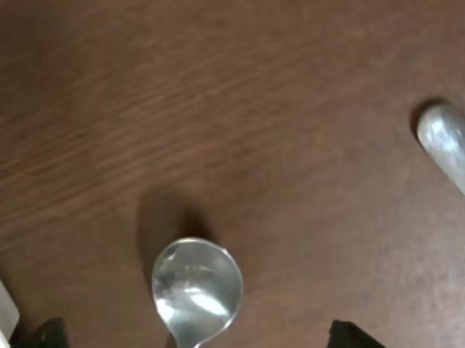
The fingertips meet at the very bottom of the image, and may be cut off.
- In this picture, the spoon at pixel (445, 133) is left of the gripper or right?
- right
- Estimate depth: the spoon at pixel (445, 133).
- ~174 millimetres
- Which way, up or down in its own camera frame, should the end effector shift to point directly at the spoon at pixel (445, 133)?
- up
